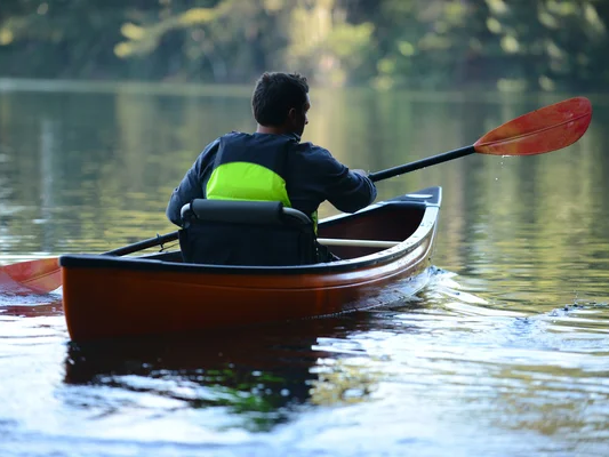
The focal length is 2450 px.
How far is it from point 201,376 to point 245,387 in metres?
0.42

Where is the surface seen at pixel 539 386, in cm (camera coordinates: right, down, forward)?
(92, 62, 958)

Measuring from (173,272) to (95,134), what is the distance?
115 feet

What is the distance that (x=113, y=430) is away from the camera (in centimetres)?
824

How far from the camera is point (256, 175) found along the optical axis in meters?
11.4

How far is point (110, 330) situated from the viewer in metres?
10.7

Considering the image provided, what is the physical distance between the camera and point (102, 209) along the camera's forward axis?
21850mm

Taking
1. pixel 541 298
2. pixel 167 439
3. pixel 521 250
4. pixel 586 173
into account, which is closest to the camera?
pixel 167 439

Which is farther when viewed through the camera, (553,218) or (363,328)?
(553,218)

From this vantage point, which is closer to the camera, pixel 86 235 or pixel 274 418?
pixel 274 418

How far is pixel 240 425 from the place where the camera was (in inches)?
331

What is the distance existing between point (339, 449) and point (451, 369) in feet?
7.24

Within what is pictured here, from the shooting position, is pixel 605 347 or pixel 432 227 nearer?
pixel 605 347

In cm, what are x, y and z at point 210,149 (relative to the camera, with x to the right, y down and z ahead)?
(-45, -38, 1170)

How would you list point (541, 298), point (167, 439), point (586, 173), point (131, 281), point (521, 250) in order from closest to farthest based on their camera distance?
point (167, 439) < point (131, 281) < point (541, 298) < point (521, 250) < point (586, 173)

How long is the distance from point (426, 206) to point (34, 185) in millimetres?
10894

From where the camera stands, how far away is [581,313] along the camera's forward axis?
12758 mm

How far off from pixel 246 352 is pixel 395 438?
2.55m

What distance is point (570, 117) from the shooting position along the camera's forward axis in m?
15.2

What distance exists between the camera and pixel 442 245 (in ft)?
59.6

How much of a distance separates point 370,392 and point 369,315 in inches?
129

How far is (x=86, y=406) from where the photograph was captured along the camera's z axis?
29.0ft

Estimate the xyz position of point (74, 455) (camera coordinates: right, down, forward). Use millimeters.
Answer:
(-723, 714, 7719)
